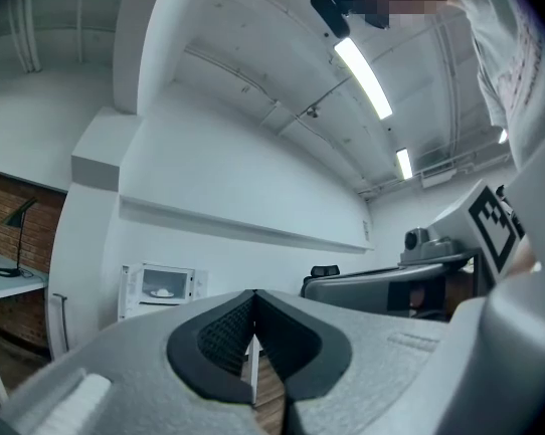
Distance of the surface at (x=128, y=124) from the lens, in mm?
Approximately 777 mm.

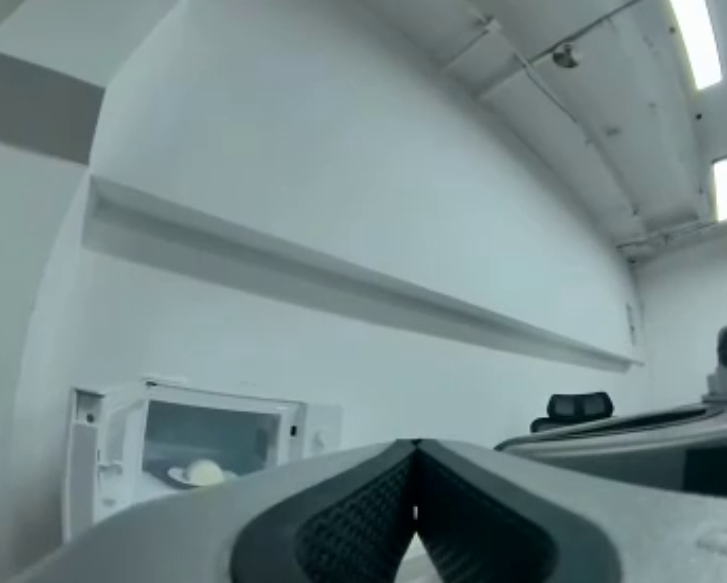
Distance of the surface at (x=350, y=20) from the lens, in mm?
Approximately 1452 mm.

